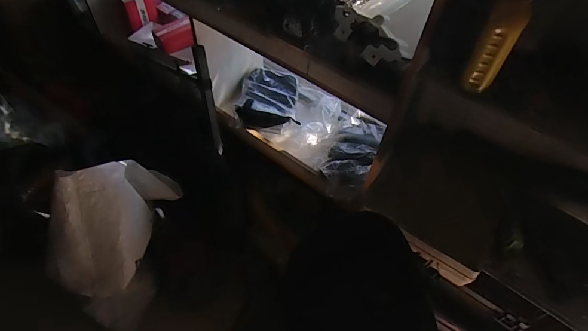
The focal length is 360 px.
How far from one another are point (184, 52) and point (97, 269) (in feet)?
2.723

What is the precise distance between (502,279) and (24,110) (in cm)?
156.1

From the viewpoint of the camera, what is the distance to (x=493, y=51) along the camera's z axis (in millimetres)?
521

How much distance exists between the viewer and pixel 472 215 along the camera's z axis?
30.60 inches

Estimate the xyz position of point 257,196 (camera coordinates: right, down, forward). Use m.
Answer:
(-0.138, 0.118, 1.374)

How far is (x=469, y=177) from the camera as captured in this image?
78.7 cm

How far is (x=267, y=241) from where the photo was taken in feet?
4.669

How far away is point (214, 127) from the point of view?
121.6 centimetres

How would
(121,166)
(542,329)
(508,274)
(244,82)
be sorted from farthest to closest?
(244,82) → (121,166) → (542,329) → (508,274)

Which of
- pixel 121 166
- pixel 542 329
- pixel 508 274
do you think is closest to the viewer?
pixel 508 274

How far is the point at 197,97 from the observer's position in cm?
120.6

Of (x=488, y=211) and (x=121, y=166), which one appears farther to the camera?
(x=121, y=166)

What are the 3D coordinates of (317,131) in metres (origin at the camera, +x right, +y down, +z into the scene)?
(0.078, -0.116, 1.212)

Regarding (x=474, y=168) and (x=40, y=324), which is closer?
(x=474, y=168)

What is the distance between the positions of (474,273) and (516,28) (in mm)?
432

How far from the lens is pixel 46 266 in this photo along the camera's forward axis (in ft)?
3.699

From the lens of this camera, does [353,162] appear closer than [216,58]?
Yes

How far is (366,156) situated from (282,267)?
0.610m

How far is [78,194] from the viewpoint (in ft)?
2.970

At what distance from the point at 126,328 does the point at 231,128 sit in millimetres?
814

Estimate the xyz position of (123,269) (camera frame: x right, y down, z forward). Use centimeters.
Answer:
(-50.5, 30.8, 106.6)

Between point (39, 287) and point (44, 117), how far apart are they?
0.603 m

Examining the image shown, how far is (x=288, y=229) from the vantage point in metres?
1.411
